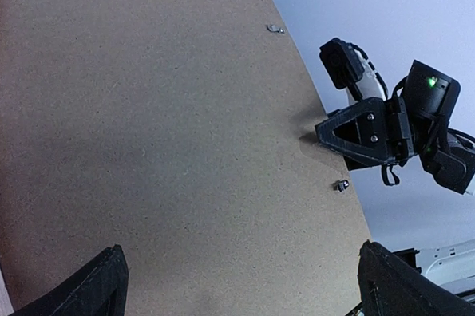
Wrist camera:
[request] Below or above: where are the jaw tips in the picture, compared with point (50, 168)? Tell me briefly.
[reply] In the picture, the jaw tips are below point (50, 168).
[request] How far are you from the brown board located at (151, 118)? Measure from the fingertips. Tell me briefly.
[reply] 4.8 inches, roughly.
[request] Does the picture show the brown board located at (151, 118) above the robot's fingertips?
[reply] Yes.
